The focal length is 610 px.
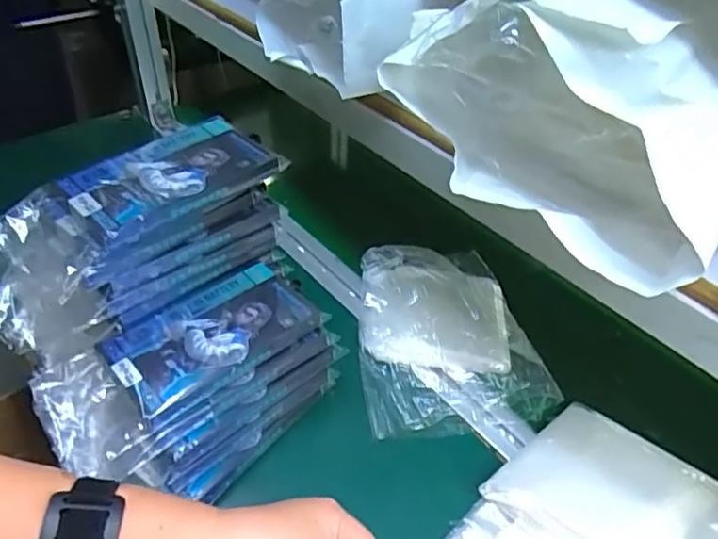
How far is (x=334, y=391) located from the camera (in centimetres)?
59.0

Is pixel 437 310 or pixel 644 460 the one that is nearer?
pixel 644 460

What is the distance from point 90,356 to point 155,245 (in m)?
0.109

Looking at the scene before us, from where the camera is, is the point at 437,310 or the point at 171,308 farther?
the point at 437,310

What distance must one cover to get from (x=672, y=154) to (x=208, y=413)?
1.231 feet

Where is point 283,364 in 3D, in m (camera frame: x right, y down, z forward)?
(-0.066, 0.082, 0.531)

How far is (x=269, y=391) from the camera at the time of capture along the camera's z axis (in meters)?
0.526

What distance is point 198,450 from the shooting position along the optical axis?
1.601 ft

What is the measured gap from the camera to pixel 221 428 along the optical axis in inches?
19.75

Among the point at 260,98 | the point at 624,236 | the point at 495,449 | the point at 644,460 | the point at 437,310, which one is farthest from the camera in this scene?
the point at 260,98

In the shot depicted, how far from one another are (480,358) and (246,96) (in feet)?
2.637

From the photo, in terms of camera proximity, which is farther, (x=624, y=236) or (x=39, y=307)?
(x=39, y=307)

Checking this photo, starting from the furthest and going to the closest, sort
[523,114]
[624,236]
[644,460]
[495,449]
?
1. [495,449]
2. [644,460]
3. [523,114]
4. [624,236]

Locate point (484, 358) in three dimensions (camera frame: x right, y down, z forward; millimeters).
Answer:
(124, 88, 604)

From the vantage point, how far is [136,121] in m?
1.047

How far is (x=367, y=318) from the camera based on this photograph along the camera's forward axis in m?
0.657

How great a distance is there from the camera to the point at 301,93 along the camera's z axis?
2.201 ft

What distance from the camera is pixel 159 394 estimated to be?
0.476 metres

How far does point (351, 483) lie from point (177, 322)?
0.205 meters

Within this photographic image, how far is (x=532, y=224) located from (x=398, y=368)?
0.818ft

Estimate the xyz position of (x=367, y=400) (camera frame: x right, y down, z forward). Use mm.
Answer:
(9, 124, 583)

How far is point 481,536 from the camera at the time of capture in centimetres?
48.8

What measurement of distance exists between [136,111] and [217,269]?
22.99 inches
